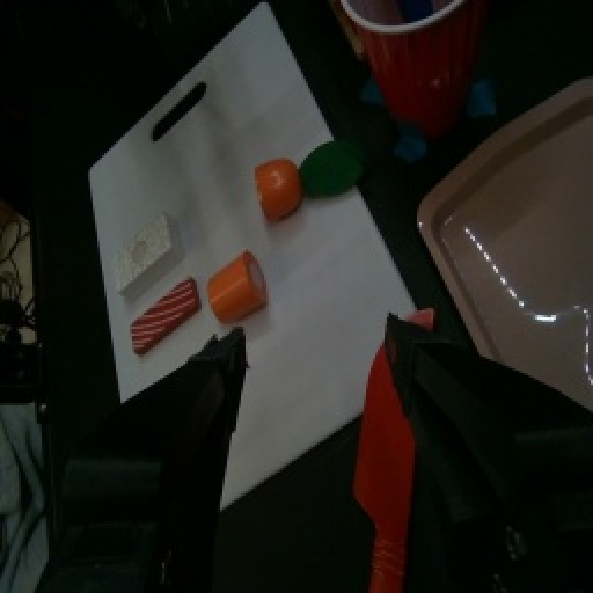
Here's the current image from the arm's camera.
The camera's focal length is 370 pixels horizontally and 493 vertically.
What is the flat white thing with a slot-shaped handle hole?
It is a cutting board.
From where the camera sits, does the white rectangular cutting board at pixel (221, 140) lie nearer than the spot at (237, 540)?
no
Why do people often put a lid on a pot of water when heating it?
A lid keeps the heat in, so the water boils sooner.
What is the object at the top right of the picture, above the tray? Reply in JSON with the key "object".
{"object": "red cup"}
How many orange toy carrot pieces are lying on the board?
Two pieces
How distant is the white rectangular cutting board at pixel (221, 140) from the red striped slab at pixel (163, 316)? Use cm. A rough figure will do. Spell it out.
sixteen centimetres
